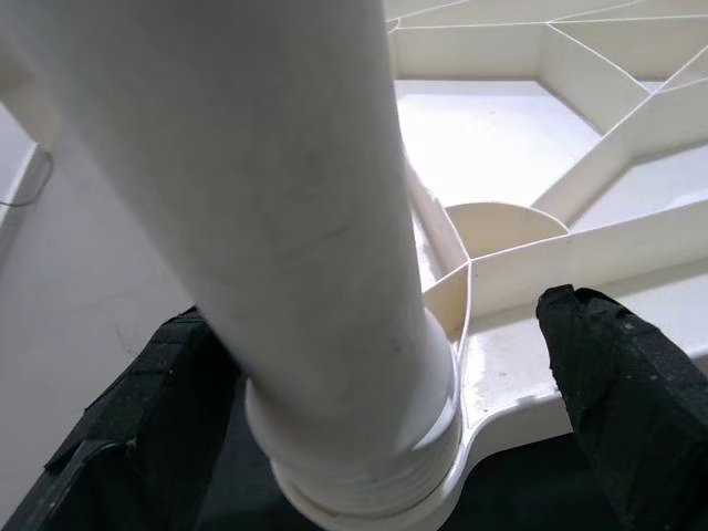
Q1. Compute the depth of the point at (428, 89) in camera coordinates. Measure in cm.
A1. 31.7

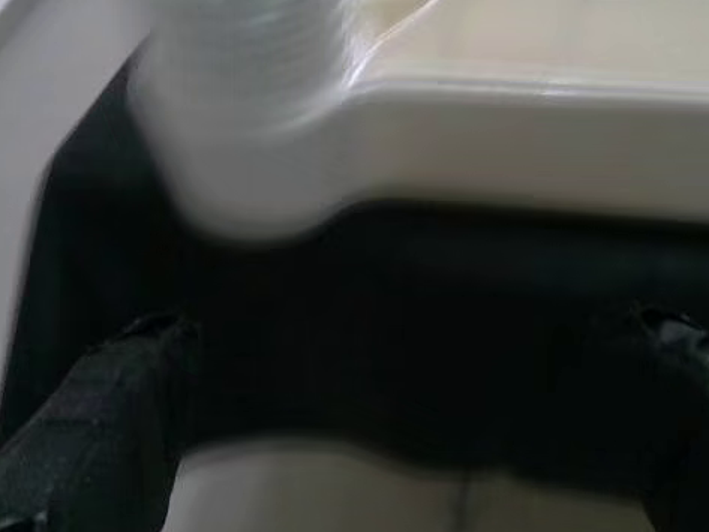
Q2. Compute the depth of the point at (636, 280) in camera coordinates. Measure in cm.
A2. 17.3

